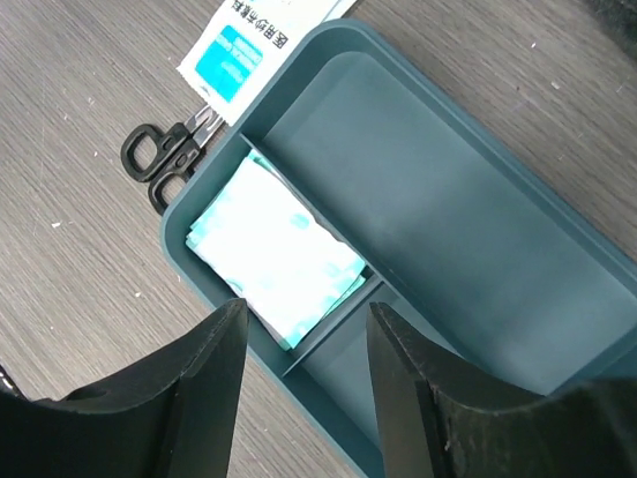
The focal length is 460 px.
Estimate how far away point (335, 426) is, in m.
0.233
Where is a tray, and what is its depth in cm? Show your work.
Pixel: (471, 246)
Edge pixels: (305, 411), (523, 166)
Span in pixels = √((523 − 305)² + (411 − 166)²) = 328 px
True span ≈ 15.4 cm
Distance from the camera = focal length × true span / span in pixels = 460 × 15.4 / 328 = 21.6 cm
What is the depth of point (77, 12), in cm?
28.7
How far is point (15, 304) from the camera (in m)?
0.321
